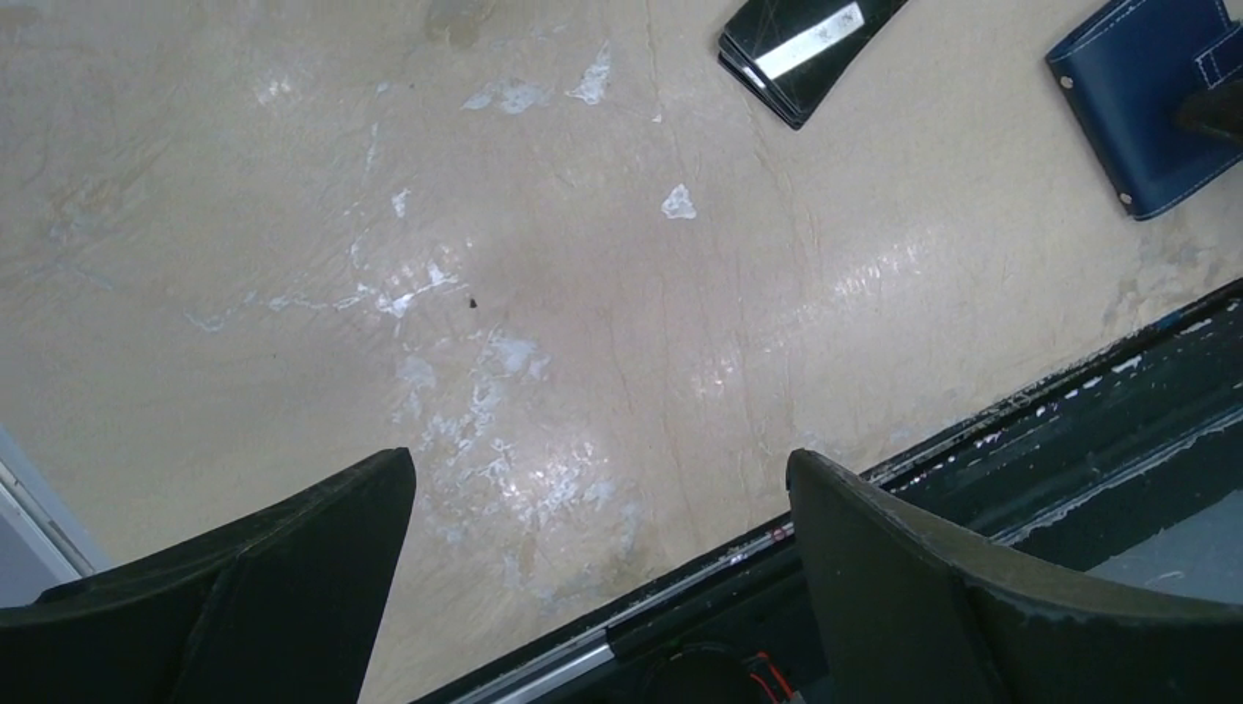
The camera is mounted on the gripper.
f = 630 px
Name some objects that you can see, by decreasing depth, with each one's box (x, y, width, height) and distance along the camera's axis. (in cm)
- dark blue leather wallet: [1045, 0, 198, 220], 31.1 cm
- black plastic card: [718, 0, 188, 129], 29.4 cm

